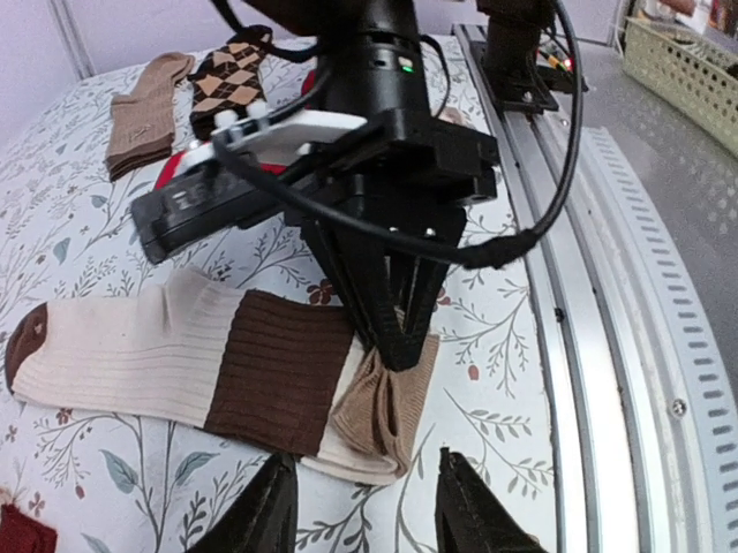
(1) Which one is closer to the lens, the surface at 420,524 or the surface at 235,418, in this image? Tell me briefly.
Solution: The surface at 420,524 is closer.
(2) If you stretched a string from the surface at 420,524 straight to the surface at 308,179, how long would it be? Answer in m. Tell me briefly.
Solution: Around 0.160 m.
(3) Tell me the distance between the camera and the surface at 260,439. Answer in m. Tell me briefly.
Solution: Somewhere near 0.162 m.
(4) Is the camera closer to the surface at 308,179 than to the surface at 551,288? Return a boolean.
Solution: true
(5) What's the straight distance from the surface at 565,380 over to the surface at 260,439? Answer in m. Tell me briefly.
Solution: Best guess: 0.153 m.
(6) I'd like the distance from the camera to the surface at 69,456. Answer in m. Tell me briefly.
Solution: Roughly 0.159 m from the viewpoint.
